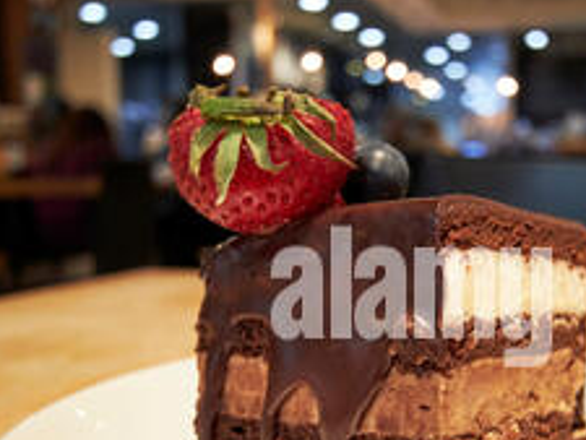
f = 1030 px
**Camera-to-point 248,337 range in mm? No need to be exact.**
Roughly 234 mm

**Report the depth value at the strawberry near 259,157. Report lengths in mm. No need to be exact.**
Roughly 204 mm

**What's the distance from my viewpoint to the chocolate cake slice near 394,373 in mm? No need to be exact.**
Roughly 210 mm

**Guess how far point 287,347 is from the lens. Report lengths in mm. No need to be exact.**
Roughly 222 mm

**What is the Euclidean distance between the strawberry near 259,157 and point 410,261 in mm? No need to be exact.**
Roughly 36 mm

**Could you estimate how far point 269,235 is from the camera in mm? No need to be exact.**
Roughly 226 mm

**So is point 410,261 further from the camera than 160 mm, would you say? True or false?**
True

